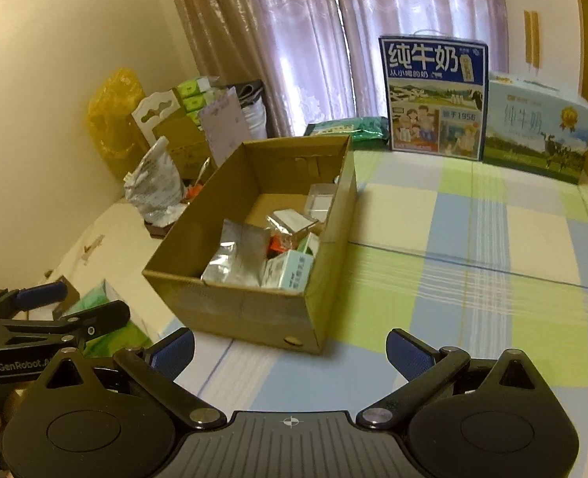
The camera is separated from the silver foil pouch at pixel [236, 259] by 39 centimeters.
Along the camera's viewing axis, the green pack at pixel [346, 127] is 68 centimeters out.
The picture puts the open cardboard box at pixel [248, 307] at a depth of 30 centimeters.
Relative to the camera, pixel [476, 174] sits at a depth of 54 centimeters.
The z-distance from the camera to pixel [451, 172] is 56 centimeters.
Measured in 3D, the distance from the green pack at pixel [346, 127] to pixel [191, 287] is 56 centimeters.
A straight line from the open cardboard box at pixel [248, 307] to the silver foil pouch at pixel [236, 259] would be 10 centimeters long.
